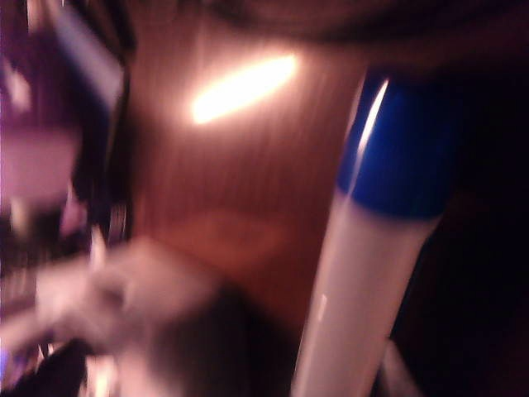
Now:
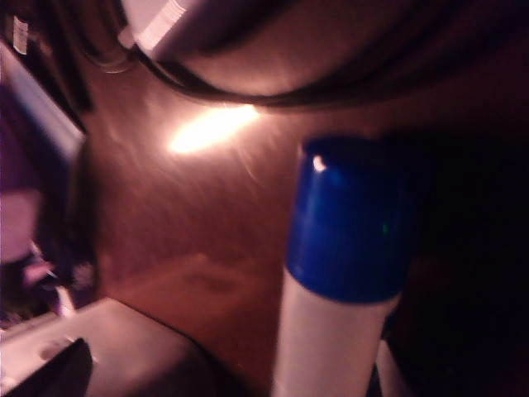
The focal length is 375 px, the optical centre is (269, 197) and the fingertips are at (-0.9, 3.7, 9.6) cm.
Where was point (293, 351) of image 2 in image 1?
[336, 268]
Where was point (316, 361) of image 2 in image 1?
[358, 276]
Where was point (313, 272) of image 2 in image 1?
[369, 188]
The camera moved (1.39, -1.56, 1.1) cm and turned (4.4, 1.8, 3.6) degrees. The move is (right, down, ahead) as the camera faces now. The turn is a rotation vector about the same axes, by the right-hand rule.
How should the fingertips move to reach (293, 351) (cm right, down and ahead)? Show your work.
Match in image 1: (336, 268)
Lens distortion: small
With the camera's turn undone = (336, 268) rotated by (-4.4, -1.8, -3.6) degrees = (330, 294)
Shift in y = 294 − 351 = -57 px
Pixels from centre = 294 − 197 = 97 px
Depth = (focal length × move down − pixels from centre × move ahead) / shift = (375 × (-1.56) − 97 × 1.1) / (-57) = (-585 − 106.7) / (-57) = -691.7 / (-57) = 12.1 cm
Right of the camera = (x − centre x) × depth / focal length = (293 − 269) × 12.1 / 375 = 0.8 cm
Down from the camera = (y − centre y) × depth / focal length = (351 − 197) × 12.1 / 375 = 5.0 cm
From the fingertips = (right, down, depth) − fingertips = (0.8, 5.0, 12.1) − (-0.9, 3.7, 9.6) = (1.7, 1.3, 2.5) cm
Would the fingertips close on that exact spot? no
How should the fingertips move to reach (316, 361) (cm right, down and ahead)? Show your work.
Match in image 1: (358, 276)
Lens distortion: small
With the camera's turn undone = (358, 276) rotated by (-4.4, -1.8, -3.6) degrees = (353, 300)
Shift in y = 300 − 361 = -61 px
Pixels from centre = 300 − 197 = 103 px
Depth = (focal length × move down − pixels from centre × move ahead) / shift = (375 × (-1.56) − 103 × 1.1) / (-61) = (-585 − 113.3) / (-61) = -698.3 / (-61) = 11.4 cm
Right of the camera = (x − centre x) × depth / focal length = (316 − 269) × 11.4 / 375 = 1.4 cm
Down from the camera = (y − centre y) × depth / focal length = (361 − 197) × 11.4 / 375 = 5.0 cm
From the fingertips = (right, down, depth) − fingertips = (1.4, 5.0, 11.4) − (-0.9, 3.7, 9.6) = (2.3, 1.3, 1.8) cm
Would the fingertips close on that exact spot? no
